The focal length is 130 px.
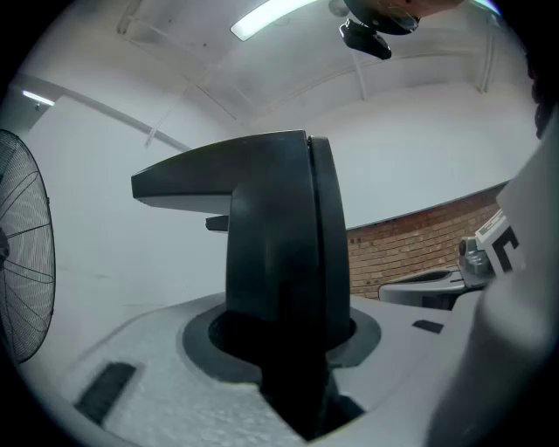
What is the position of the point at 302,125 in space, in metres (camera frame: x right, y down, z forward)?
(0.359, -1.500, 1.754)

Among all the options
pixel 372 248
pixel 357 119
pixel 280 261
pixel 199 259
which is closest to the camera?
pixel 280 261

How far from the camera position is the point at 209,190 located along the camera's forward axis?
0.07 metres

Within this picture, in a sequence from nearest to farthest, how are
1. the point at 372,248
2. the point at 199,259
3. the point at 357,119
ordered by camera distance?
the point at 199,259 < the point at 372,248 < the point at 357,119

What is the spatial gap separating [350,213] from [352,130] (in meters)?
1.09

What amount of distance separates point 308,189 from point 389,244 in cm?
137.4

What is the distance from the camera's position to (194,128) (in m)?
1.02

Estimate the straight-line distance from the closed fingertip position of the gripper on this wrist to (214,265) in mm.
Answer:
1097

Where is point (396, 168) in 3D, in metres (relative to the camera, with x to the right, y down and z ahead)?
(1.124, -0.509, 0.961)

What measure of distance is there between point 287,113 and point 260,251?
2242 mm

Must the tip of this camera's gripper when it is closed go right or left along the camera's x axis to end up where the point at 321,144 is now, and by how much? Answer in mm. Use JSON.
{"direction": "right", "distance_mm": 18}

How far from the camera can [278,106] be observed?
5.051 ft

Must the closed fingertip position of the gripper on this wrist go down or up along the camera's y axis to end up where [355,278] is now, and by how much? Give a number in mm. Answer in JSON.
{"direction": "down", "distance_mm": 482}

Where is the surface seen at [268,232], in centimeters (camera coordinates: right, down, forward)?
(-0.5, 0.5, 6.2)

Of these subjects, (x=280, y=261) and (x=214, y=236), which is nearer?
(x=280, y=261)

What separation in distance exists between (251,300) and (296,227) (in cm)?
4.1

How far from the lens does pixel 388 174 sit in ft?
3.29

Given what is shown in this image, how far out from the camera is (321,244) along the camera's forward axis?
0.06 metres

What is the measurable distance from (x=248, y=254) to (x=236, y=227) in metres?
0.01

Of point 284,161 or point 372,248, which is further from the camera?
point 372,248

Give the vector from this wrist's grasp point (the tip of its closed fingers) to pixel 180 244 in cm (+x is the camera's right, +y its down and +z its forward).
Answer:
(-72.4, 10.7, 70.4)

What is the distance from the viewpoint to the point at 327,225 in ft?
0.20

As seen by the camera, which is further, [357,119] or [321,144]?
[357,119]

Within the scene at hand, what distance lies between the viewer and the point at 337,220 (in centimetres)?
6.1

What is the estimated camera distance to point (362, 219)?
3.541 ft

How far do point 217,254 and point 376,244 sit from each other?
1436mm

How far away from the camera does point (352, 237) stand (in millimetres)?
1204
